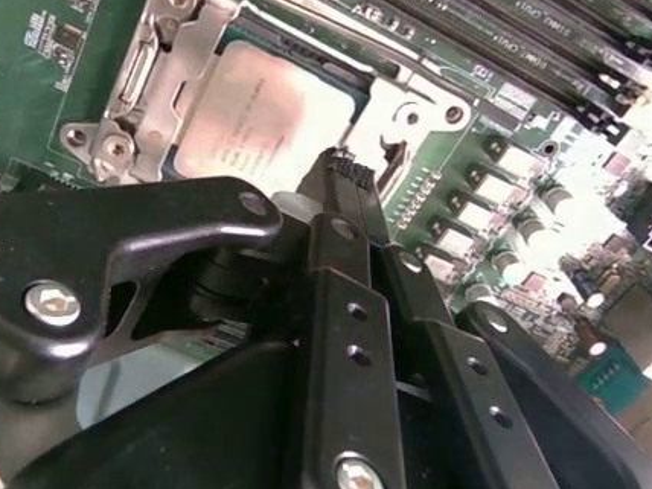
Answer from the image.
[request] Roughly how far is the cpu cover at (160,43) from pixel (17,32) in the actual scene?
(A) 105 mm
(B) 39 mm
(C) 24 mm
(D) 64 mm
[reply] B
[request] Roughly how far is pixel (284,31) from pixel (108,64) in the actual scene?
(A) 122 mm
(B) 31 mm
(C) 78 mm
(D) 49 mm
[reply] D
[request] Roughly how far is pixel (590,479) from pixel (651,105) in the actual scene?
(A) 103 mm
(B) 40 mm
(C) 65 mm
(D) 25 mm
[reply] A
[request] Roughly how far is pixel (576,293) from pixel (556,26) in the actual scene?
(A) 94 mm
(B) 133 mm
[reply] A
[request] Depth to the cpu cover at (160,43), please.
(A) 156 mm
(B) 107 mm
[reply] A
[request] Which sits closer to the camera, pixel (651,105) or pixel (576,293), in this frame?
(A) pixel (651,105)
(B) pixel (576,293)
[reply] A
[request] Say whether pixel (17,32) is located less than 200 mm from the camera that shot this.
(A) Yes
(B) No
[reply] A
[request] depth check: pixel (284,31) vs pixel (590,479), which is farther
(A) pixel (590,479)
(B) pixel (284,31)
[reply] B
